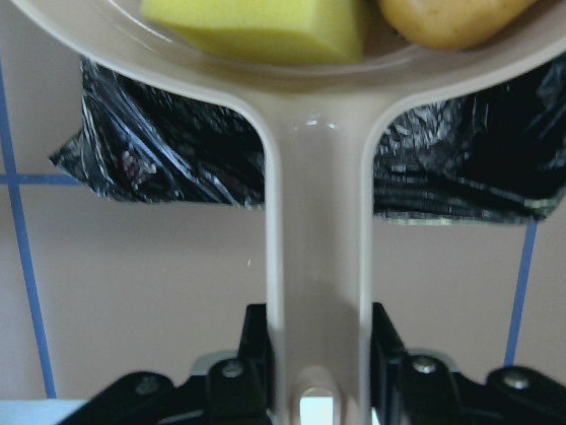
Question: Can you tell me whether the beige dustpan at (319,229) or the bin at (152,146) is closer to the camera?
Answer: The beige dustpan

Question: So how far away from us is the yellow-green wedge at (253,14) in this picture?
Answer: 15.0 cm

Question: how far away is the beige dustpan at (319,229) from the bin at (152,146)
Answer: 21.3 cm

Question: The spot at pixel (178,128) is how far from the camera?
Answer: 31.7 cm

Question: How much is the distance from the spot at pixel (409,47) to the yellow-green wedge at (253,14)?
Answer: 5.6 cm

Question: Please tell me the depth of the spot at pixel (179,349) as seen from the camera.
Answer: 47.7 cm

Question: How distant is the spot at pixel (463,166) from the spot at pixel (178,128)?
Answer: 19.9 cm

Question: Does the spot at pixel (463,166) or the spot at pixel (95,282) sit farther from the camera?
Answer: The spot at pixel (95,282)

